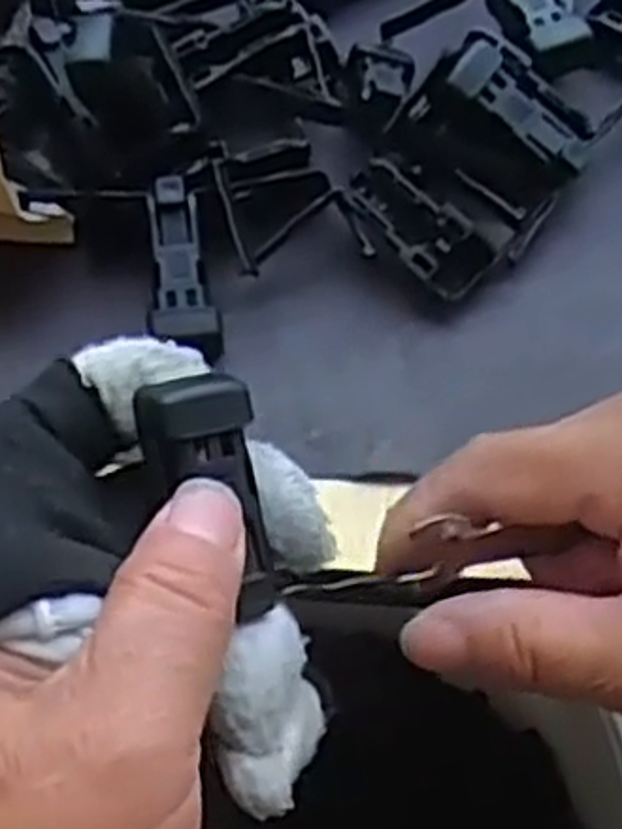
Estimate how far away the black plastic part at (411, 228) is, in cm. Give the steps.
Opposite edges: (360, 169), (479, 282)
True size ≈ 4.7 cm
Apparent size = √((479 − 360)² + (282 − 169)²) = 164 px
Focal length ≈ 1220 px
Depth = focal length × true size / apparent size = 1220 × 4.7 / 164 = 35.0 cm
